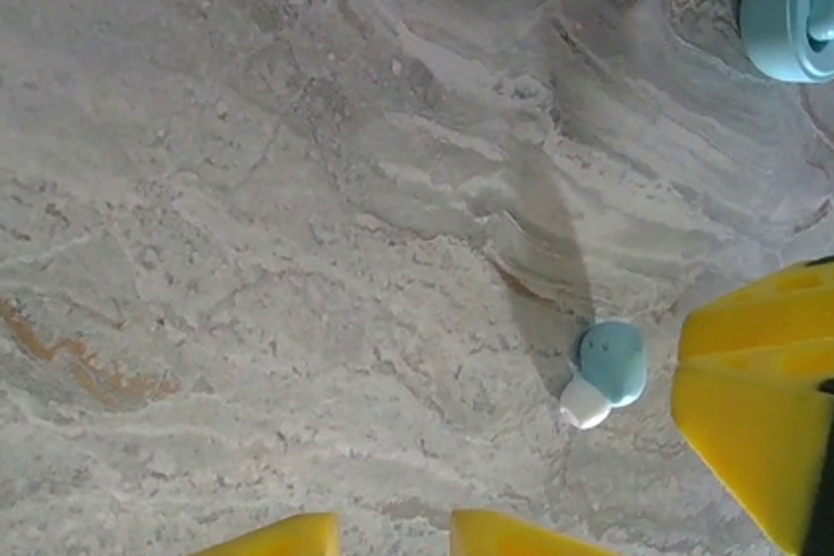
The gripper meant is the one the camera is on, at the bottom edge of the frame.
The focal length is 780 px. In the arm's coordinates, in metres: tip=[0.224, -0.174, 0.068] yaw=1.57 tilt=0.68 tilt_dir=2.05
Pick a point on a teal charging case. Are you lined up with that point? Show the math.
Teal charging case: at (815, 8)
Going straight down, the gripper lands at: (204, 416)
Error right in the picture ≈ 0.163 m
Error up in the picture ≈ 0.083 m
Picture right, in the arm's axes = (cos(yaw), sin(yaw)) = (cos(1.57), sin(1.57)) = (0.001, 1.000)
Picture up, in the arm's axes = (-sin(yaw), cos(yaw)) = (-1.000, 0.001)
Move = error right × picture right + error up × picture up = 0.163 × (0.001, 1.000) + 0.083 × (-1.000, 0.001) = (-0.083, 0.163) m
Target = tip + move = (0.224, -0.174) + (-0.083, 0.163) = (0.141, -0.011) m
Distance to move = √((-0.083)² + 0.163²) = 0.183 m
Lined up (within 0.02 m)? 0.183 ≥ 0.02, so no
